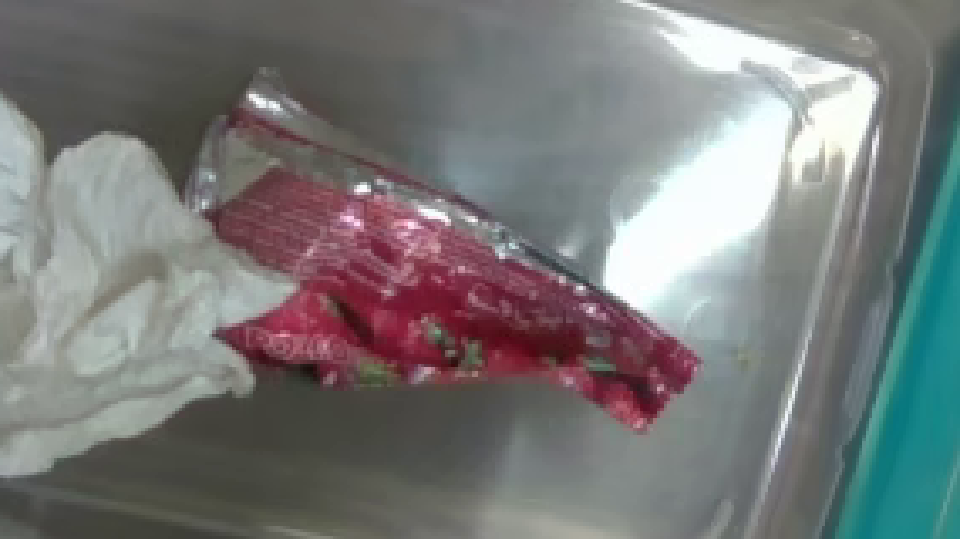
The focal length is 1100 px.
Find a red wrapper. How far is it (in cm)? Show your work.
Pixel: (436, 301)
Edges: (369, 382), (481, 209)
Apparent size = sqrt((481 - 369)^2 + (382 - 209)^2) = 206 px
Real size ≈ 5.0 cm
Distance = focal length * real size / apparent size = 1100 * 5.0 / 206 = 26.7 cm
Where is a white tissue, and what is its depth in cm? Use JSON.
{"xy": [75, 284], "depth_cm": 23.9}
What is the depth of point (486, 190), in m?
0.29
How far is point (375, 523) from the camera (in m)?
0.30
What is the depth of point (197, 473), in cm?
29.1
